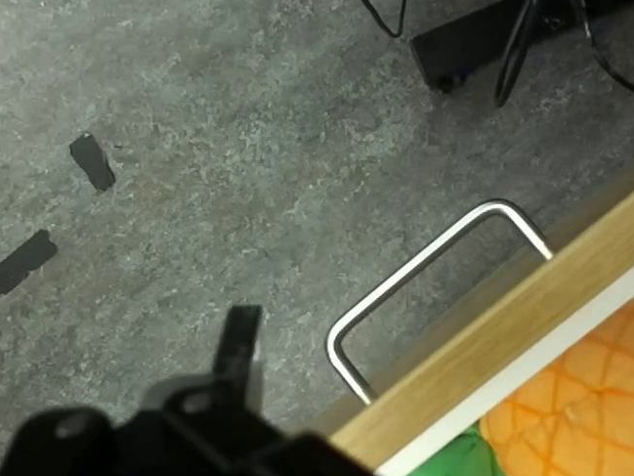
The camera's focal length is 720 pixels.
What's the z-distance of the spot at (533, 107) from the camera?
roughly 1.007 metres

Can you tell how far the spot at (427, 442) is from the camera?
roughly 0.242 metres

Looking at this photo, what's the depth of the spot at (335, 93)?
roughly 1.060 metres

How much farther than the spot at (494, 386) is the spot at (383, 324) from the camera?
roughly 0.813 metres

I'm wondering how far the spot at (201, 340) is from the spot at (533, 107).
roughly 0.598 metres

How far would I have to move to get from the spot at (494, 386) to the spot at (335, 93) in a straight line?
roughly 0.863 metres

How far away from the viewer does the spot at (102, 215) sit?
roughly 1.132 metres

What distance is the spot at (201, 340) from the camera at?
roughly 1.102 metres

